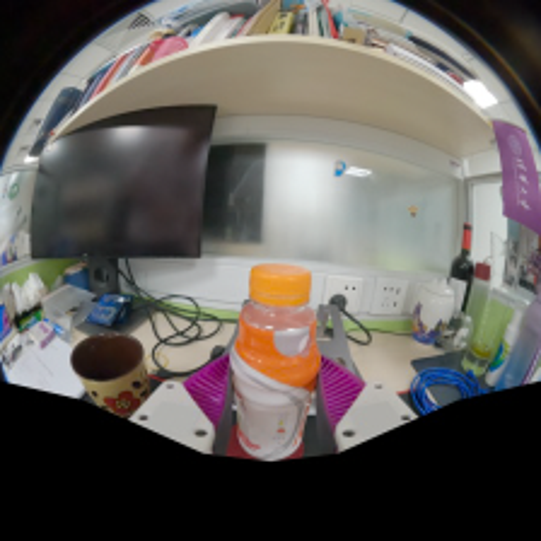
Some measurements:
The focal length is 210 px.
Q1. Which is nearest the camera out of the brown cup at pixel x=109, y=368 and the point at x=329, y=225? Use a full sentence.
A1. Of the brown cup at pixel x=109, y=368 and the point at x=329, y=225, nearest the camera position is the brown cup at pixel x=109, y=368.

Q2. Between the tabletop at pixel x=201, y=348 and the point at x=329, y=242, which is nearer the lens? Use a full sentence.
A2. In this photo, of the point at x=329, y=242 and the tabletop at pixel x=201, y=348, the one closer to the camera is the tabletop at pixel x=201, y=348.

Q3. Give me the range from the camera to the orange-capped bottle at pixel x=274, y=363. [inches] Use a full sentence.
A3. The distance between the camera and the orange-capped bottle at pixel x=274, y=363 comes out to 3.8 inches.

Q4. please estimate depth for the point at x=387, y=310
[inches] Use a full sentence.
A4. Relative to the camera, the point at x=387, y=310 sits at a depth of 17.1 inches.

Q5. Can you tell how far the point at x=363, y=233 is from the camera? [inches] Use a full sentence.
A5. From the lens, the point at x=363, y=233 is about 16.4 inches away.

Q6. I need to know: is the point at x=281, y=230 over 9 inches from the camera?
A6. yes

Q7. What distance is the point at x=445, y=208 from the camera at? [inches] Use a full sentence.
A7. The distance between the lens and the point at x=445, y=208 is 14.9 inches.

